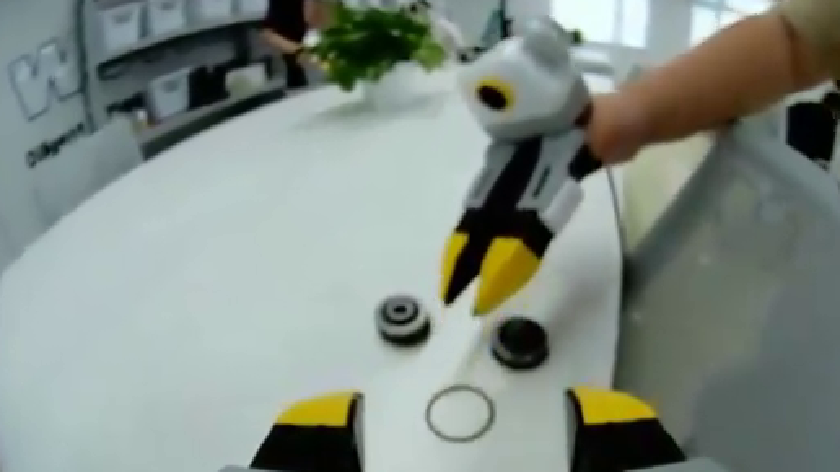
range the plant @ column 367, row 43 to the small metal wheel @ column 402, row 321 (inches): 28
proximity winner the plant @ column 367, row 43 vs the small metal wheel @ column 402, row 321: small metal wheel
